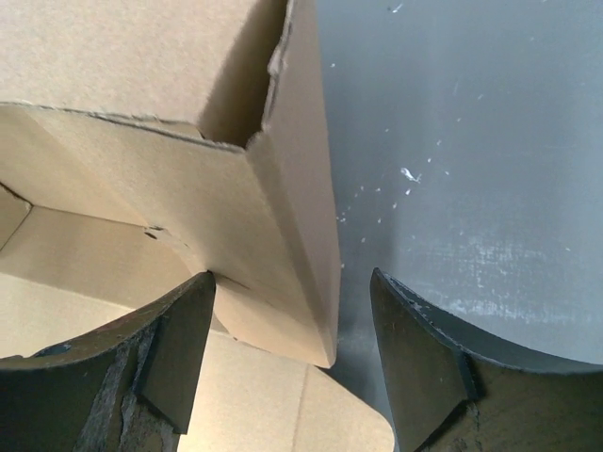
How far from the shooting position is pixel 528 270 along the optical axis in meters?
0.209

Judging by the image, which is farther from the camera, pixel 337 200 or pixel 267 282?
pixel 337 200

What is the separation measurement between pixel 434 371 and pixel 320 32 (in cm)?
23.1

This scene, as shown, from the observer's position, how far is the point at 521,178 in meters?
0.212

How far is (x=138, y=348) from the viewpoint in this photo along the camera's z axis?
8.0 centimetres

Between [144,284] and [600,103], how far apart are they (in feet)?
0.994

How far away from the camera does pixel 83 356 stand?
0.067 metres

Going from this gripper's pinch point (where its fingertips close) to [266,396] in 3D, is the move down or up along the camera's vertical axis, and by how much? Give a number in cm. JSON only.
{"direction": "down", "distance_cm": 8.3}

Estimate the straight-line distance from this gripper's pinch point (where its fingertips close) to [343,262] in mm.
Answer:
92

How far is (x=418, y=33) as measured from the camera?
0.750 feet

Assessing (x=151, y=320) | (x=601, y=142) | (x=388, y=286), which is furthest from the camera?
(x=601, y=142)

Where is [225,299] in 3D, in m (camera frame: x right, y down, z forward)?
(-0.036, 0.034, 0.176)

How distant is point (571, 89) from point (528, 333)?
0.141 metres

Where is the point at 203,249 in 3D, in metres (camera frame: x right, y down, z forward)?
(-0.035, 0.007, 0.130)

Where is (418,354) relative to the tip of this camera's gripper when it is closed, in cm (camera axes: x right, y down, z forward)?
(3.3, 1.1, -5.7)

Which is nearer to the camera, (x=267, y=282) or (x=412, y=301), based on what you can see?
(x=412, y=301)

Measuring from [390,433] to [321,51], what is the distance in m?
0.238

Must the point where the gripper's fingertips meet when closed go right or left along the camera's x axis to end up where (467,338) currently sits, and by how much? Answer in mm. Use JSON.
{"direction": "right", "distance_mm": 42}

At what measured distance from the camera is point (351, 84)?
238mm

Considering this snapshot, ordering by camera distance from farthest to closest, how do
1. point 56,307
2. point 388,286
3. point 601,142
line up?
point 56,307, point 601,142, point 388,286

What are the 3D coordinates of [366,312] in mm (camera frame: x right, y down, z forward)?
(41, 52, 231)

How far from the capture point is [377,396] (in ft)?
0.747

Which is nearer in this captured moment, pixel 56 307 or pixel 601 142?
pixel 601 142

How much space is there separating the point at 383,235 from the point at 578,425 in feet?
0.610

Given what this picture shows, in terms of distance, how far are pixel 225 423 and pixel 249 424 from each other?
16 mm

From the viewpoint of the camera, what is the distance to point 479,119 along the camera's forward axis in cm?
21.8

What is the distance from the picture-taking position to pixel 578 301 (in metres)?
0.202
